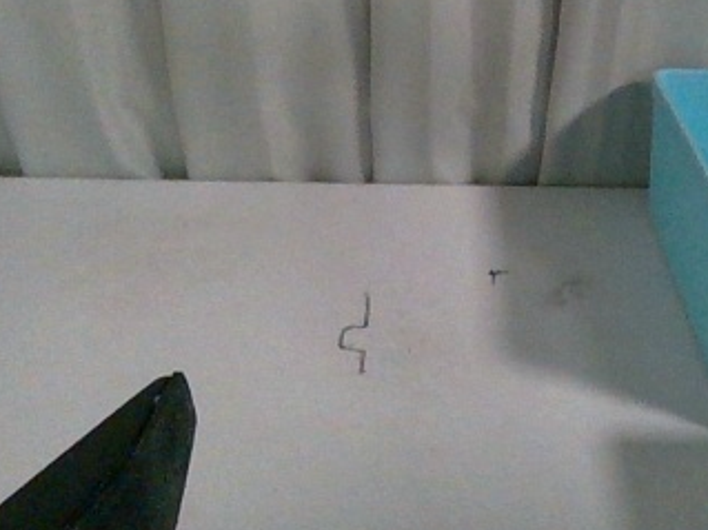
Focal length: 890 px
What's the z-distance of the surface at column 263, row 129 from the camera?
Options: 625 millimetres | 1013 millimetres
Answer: 625 millimetres
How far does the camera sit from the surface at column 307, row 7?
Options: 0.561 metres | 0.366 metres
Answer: 0.561 metres
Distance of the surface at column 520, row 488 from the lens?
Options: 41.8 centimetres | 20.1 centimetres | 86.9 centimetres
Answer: 41.8 centimetres
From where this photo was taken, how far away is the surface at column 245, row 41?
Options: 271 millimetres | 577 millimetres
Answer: 577 millimetres
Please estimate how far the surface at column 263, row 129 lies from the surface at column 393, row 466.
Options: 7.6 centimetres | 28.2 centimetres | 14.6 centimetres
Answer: 28.2 centimetres
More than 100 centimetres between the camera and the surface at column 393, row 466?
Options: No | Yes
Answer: No
